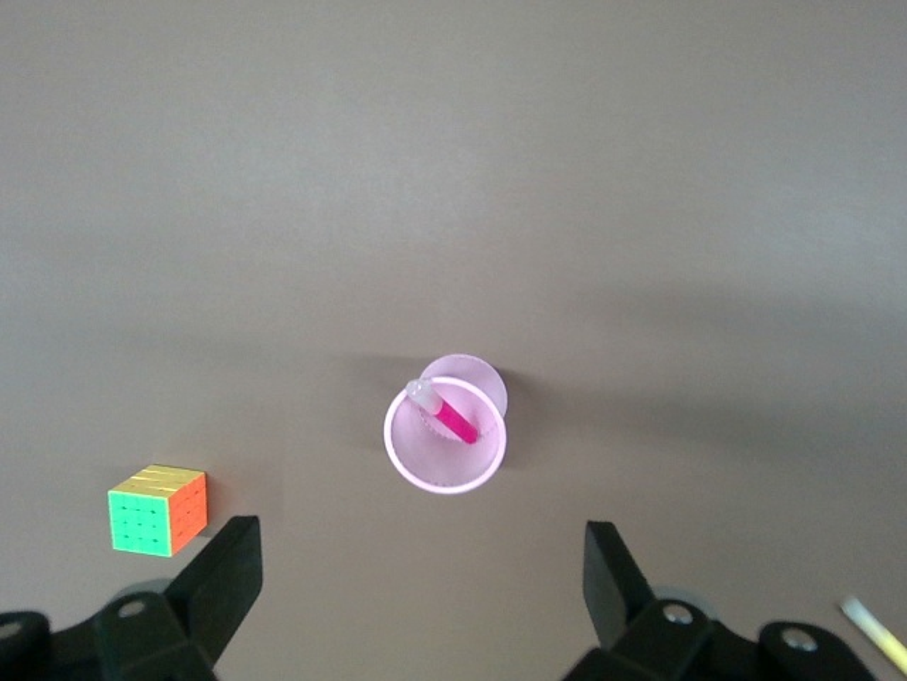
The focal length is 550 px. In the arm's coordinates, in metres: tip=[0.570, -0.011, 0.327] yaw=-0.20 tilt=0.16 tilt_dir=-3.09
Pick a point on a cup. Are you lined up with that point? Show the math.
Cup: at (482, 460)
Where the gripper would land: (502, 369)
Gap right in the picture ≈ -0.012 m
Gap up in the picture ≈ -0.063 m
Picture right, in the arm's axes = (cos(yaw), sin(yaw)) = (cos(-0.20), sin(-0.20)) = (0.980, -0.199)
Picture up, in the arm's axes = (-sin(yaw), cos(yaw)) = (0.199, 0.980)
Move = gap right * picture right + gap up * picture up = -0.012 * (0.980, -0.199) + (-0.063) * (0.199, 0.980) = (-0.024, -0.059) m
New position = tip + move = (0.570, -0.011) + (-0.024, -0.059) = (0.546, -0.070) m
Distance to move = sqrt((-0.024)^2 + (-0.059)^2) = 0.064 m
Lined up (within 0.02 m)? 0.064 >= 0.02, so no
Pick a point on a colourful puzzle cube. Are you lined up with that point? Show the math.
Colourful puzzle cube: at (158, 510)
Where the gripper would land: (502, 369)
Gap right in the picture ≈ -0.311 m
Gap up in the picture ≈ -0.122 m
Picture right, in the arm's axes = (cos(yaw), sin(yaw)) = (cos(-0.20), sin(-0.20)) = (0.980, -0.199)
Picture up, in the arm's axes = (-sin(yaw), cos(yaw)) = (0.199, 0.980)
Move = gap right * picture right + gap up * picture up = -0.311 * (0.980, -0.199) + (-0.122) * (0.199, 0.980) = (-0.329, -0.058) m
New position = tip + move = (0.570, -0.011) + (-0.329, -0.058) = (0.241, -0.069) m
Distance to move = sqrt((-0.329)^2 + (-0.058)^2) = 0.334 m
Lined up (within 0.02 m)? 0.334 >= 0.02, so no
